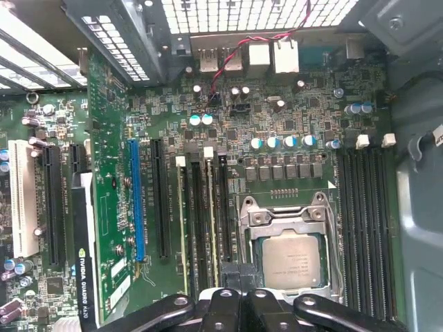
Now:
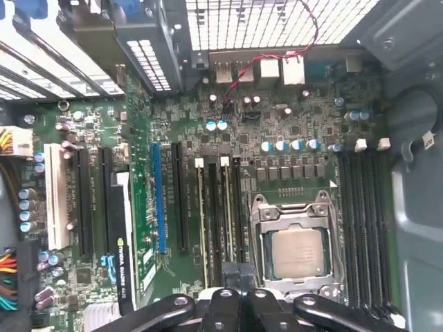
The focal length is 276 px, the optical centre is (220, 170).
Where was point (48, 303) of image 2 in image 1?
[14, 316]
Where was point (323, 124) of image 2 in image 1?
[321, 118]
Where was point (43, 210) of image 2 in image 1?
[10, 214]
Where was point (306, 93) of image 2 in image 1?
[302, 83]
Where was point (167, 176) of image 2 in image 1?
[146, 175]
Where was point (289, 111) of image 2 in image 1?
[282, 103]
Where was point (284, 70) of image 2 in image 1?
[276, 57]
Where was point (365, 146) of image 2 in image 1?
[367, 142]
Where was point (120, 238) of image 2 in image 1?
[81, 249]
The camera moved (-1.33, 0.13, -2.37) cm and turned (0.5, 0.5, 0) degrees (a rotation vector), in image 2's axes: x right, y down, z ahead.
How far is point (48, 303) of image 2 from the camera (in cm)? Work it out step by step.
Match in image 1: (14, 316)
Lens distortion: small
Without the rotation = (14, 316) rotated by (-0.5, -0.5, 0) degrees = (9, 320)
Parallax in x = 9 − 48 = -39 px
Pixels from centre = 9 − 220 = -211 px
Depth = (focal length × move right − pixels from centre × move ahead) ÷ parallax = (276 × (-1.33) − (-211) × (-2.37)) ÷ (-39) = (-367.08 − 500.07) ÷ (-39) = -867.15 ÷ (-39) = 22.2 cm
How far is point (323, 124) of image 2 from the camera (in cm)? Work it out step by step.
Match in image 1: (321, 118)
Lens distortion: small
Without the rotation = (321, 118) rotated by (-0.5, -0.5, 0) degrees = (318, 121)
Parallax in x = 318 − 323 = -5 px, too small to triangulate
Depth by eye ≈ 24.2 cm
